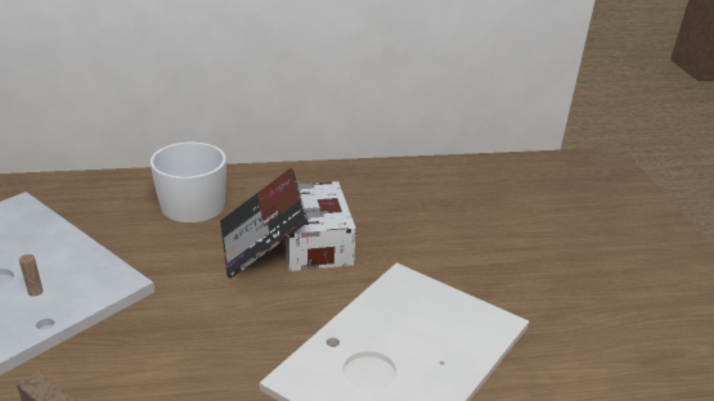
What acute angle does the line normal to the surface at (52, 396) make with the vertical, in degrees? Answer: 0 deg.
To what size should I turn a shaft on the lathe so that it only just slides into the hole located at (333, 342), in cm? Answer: 1 cm.
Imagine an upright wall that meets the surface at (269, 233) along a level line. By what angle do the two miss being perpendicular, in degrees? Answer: 38 deg.
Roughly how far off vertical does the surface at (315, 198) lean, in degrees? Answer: 90 deg.
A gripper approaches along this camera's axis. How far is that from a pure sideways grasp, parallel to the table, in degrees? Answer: 32 deg.
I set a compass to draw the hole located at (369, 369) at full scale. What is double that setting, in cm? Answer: 4 cm.
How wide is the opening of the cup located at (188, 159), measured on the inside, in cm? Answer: 7 cm.
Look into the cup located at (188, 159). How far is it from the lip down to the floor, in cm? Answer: 5 cm.
